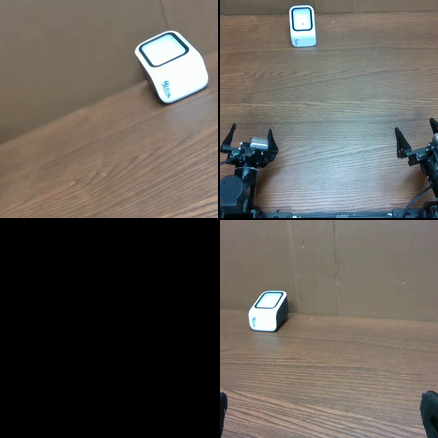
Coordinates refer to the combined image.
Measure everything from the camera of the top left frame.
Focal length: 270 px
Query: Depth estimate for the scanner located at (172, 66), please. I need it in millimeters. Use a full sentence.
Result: The z-distance from the camera to the scanner located at (172, 66) is 449 mm.
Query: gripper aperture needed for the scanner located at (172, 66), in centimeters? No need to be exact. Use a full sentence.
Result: A gripper closing on the scanner located at (172, 66) needs an opening of about 9 cm.
